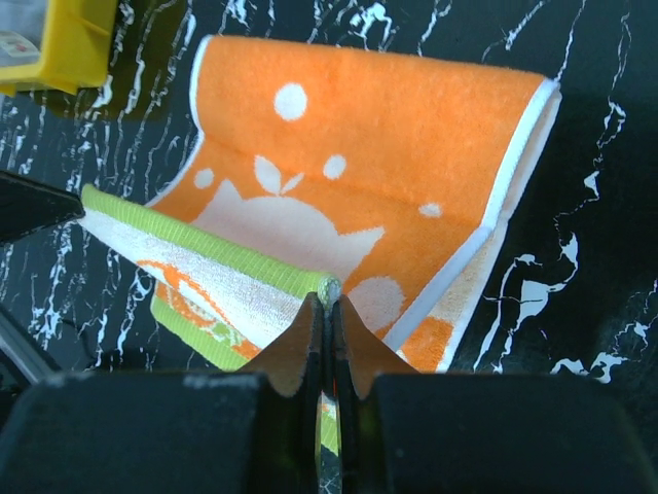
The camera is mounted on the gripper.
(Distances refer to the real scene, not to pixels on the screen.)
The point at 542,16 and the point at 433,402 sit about 24.5 cm from each other.
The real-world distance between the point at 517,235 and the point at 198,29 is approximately 31.3 cm.
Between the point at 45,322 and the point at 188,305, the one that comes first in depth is the point at 188,305.
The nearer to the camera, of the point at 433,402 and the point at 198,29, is the point at 433,402.
